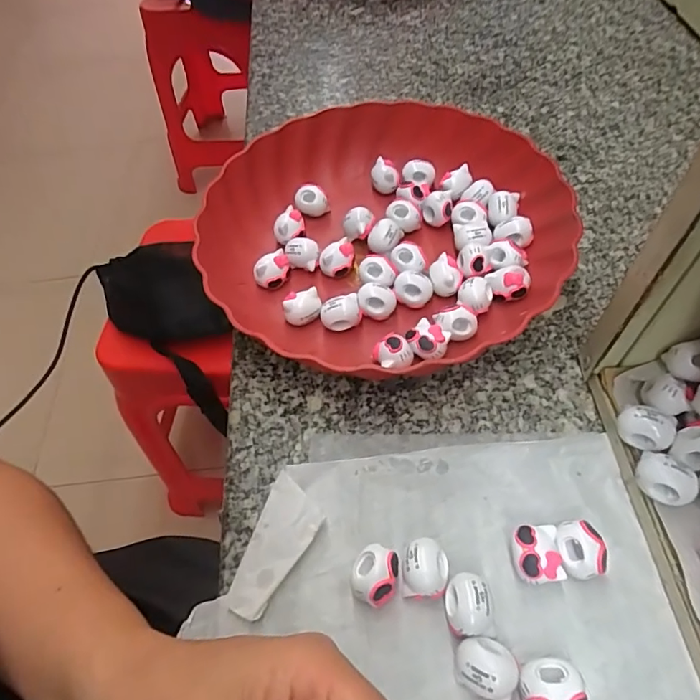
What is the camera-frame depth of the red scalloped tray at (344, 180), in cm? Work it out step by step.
Edges: (194, 241), (579, 239)
True span across the view ≈ 26.9 cm
Apparent span = sqrt((579 - 194)^2 + (241 - 239)^2) = 385 px
Focal length ≈ 500 px
Depth = focal length * true span / apparent span = 500 * 26.9 / 385 = 34.9 cm
